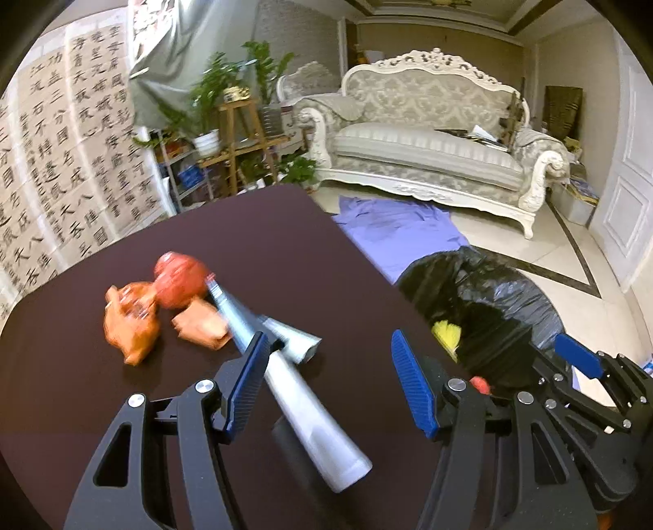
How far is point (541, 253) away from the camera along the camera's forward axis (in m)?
1.176

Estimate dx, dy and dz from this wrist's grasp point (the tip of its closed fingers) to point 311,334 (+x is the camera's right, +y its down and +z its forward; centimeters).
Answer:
(-1.4, 0.9, 5.2)

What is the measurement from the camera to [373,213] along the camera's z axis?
1497 mm

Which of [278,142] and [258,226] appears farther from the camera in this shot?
[278,142]

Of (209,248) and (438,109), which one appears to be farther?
(438,109)

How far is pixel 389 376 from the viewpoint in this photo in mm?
154

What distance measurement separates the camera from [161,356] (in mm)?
165

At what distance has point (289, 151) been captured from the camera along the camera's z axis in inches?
95.89

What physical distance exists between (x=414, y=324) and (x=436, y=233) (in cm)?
128.9

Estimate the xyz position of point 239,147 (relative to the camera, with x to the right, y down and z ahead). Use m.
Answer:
(-0.506, -0.713, 1.203)

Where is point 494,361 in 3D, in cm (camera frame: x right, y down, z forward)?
(25.2, 13.3, 30.7)

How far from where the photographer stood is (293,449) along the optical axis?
0.119 metres

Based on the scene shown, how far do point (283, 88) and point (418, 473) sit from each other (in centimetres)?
336.9

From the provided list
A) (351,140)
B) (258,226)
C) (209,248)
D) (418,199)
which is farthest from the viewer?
(418,199)

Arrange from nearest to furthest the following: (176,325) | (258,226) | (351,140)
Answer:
(176,325) → (258,226) → (351,140)

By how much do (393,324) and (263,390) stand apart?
107mm

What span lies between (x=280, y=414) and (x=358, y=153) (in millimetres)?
1602

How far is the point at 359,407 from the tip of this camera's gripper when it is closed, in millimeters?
52

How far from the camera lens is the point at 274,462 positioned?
0.114 metres

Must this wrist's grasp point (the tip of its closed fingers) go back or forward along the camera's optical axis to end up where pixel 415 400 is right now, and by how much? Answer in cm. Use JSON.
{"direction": "back", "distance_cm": 5.3}

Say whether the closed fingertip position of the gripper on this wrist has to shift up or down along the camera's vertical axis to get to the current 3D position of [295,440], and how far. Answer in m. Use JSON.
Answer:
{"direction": "down", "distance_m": 0.062}

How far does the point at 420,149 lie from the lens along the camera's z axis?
1.285 m

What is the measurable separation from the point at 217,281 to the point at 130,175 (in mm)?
1098

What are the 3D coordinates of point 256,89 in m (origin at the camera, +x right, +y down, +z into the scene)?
(-0.416, -1.049, 1.087)

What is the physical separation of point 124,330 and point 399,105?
2.178 meters

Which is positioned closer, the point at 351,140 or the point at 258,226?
the point at 258,226

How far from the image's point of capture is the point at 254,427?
0.427ft
